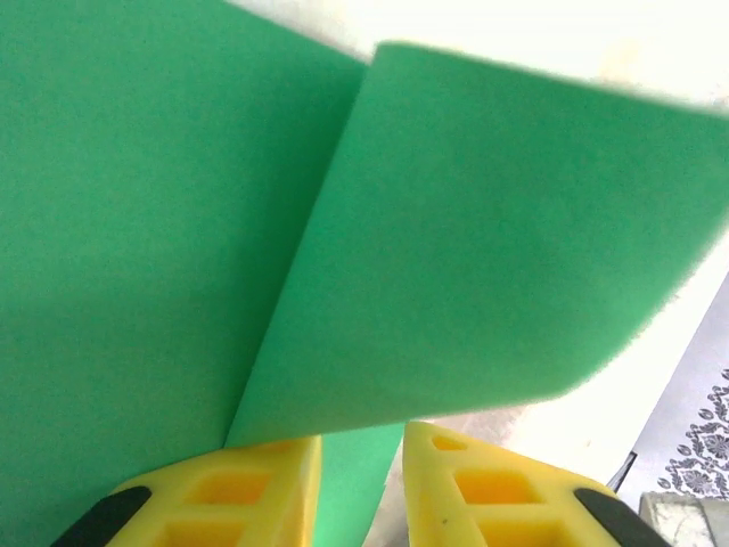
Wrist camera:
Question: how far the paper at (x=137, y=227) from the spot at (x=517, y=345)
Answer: Straight line: 0.051 meters.

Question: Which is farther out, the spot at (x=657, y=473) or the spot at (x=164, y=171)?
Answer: The more distant is the spot at (x=657, y=473).

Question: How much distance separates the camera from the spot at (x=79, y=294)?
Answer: 0.051 meters, roughly.

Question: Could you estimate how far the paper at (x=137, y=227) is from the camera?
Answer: It's roughly 0.052 meters from the lens.

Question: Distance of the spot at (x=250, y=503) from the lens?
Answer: Roughly 0.070 meters from the viewpoint.

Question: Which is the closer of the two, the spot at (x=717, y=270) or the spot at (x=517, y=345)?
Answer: That's the spot at (x=517, y=345).

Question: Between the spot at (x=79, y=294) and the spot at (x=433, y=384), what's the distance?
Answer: I get 0.049 meters.

